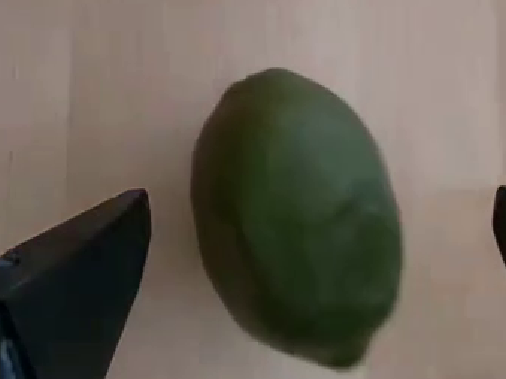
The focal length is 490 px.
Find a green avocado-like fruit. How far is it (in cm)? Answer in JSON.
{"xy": [291, 193], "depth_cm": 11.1}
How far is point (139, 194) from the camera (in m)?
0.104
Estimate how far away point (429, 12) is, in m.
0.164
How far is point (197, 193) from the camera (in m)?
0.125
